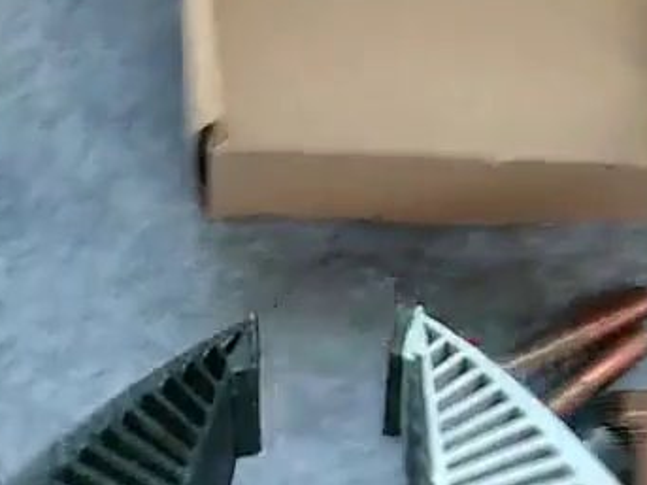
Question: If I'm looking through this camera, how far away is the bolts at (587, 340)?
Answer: Around 243 mm.

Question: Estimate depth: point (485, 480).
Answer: Around 89 mm.

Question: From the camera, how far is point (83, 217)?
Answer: Around 241 mm.

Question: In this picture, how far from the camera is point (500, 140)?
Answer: Around 250 mm.

